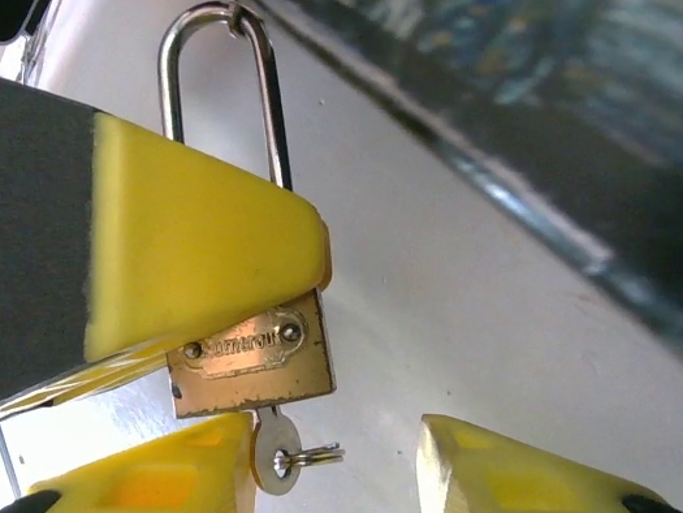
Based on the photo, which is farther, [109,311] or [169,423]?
[169,423]

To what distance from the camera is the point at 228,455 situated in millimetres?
74

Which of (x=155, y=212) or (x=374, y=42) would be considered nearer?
(x=155, y=212)

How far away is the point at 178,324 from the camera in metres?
0.072

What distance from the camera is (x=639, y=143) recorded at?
10.4 cm

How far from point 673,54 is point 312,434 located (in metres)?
0.125

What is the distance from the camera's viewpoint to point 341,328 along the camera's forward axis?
0.474ft

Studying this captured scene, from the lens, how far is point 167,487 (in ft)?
0.240

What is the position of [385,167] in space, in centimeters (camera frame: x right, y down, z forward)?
(1.2, -2.5, 14.4)

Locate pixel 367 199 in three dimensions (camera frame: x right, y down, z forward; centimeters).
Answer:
(0.7, -1.6, 14.6)

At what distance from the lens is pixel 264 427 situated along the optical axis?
0.302ft

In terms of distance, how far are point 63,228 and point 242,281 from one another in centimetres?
2.6

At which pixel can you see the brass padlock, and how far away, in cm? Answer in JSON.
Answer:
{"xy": [256, 357], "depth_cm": 9.2}

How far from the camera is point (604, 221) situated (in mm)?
106

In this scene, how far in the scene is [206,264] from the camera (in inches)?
2.98

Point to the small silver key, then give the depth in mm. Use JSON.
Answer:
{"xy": [273, 448], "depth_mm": 93}

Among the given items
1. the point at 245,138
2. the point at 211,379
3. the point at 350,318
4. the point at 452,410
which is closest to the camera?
the point at 211,379

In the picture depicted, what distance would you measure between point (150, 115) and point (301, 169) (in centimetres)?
10.8

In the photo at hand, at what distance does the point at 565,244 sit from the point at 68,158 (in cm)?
9.6
